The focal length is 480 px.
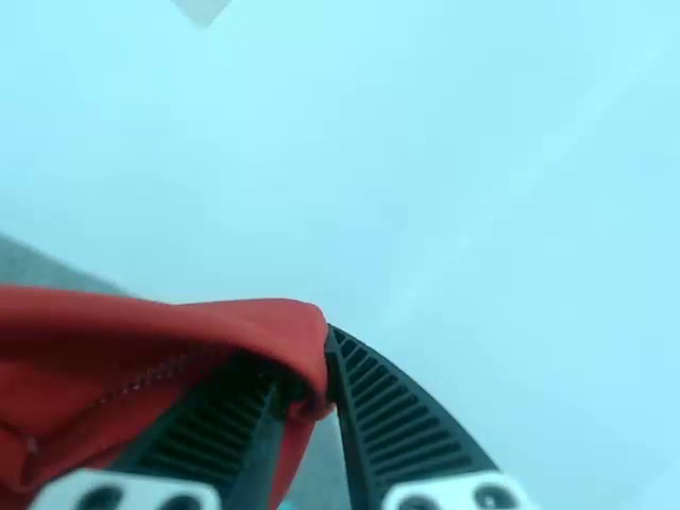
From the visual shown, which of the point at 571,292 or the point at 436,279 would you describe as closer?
the point at 571,292

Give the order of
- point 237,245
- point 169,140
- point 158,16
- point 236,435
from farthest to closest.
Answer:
point 237,245 → point 169,140 → point 158,16 → point 236,435

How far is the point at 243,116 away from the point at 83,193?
0.698 ft

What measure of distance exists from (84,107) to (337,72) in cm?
28.6

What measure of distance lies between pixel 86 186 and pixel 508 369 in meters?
0.56

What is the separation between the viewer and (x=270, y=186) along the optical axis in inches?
24.92

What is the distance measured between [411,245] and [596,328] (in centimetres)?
26.9

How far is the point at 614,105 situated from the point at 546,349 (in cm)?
31.1

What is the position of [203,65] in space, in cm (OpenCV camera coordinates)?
(-16.4, -21.3, 53.8)

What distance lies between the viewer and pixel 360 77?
581 mm

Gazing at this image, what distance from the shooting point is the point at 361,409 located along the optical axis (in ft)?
0.32

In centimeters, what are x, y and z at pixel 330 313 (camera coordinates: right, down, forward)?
(-3.0, 9.1, 75.0)

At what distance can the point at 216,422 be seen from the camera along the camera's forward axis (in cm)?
9.2

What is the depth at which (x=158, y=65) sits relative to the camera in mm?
526

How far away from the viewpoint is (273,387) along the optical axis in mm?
106

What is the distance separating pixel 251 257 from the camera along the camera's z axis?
0.68 m

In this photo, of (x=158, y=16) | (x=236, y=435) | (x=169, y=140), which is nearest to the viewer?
(x=236, y=435)

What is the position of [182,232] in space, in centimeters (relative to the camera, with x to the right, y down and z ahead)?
(-22.3, -3.1, 63.7)

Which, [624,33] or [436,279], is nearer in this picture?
[624,33]

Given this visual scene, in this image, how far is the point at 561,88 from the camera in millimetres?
608

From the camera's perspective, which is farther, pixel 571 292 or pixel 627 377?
pixel 571 292

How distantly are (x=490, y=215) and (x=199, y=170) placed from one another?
39.6cm

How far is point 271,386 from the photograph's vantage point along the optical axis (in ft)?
0.35
